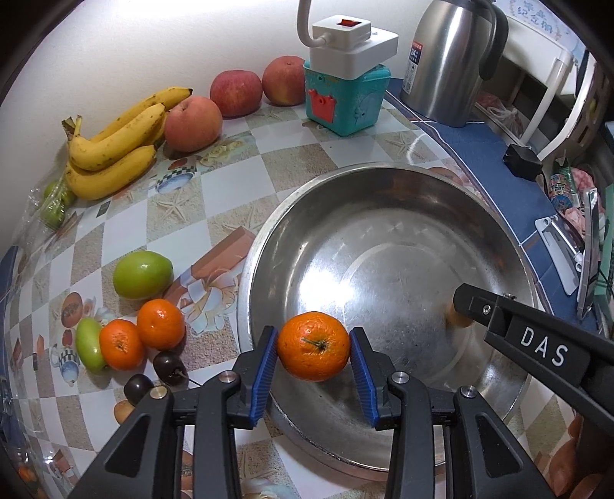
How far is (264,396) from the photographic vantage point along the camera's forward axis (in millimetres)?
78

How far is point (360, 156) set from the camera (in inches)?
8.96

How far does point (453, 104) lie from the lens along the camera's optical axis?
0.246 meters

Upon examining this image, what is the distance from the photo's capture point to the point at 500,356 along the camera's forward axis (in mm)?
139

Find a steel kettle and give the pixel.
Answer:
(453, 57)

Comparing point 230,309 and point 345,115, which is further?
point 345,115

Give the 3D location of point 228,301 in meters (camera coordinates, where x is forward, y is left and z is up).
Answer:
(0.166, 0.061, -0.023)

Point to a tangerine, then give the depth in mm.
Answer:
(313,346), 103 mm

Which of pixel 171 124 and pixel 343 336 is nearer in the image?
pixel 343 336

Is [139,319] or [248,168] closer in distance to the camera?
[139,319]

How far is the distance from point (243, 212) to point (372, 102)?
19.1 cm

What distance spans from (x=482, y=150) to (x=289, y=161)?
298 millimetres

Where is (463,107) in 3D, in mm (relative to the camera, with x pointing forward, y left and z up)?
(246, -241, 257)

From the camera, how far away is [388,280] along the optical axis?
0.570 feet

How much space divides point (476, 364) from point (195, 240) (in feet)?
0.843

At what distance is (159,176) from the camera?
0.218m

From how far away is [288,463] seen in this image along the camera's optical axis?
0.393 feet

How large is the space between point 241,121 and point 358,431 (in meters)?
0.355

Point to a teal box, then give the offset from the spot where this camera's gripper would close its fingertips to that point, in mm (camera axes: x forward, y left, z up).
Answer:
[345,96], offset (58, -35, 210)

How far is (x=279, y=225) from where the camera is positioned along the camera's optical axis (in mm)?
155

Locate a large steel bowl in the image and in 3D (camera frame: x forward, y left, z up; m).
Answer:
(422,180), at (0.179, -0.097, 0.078)
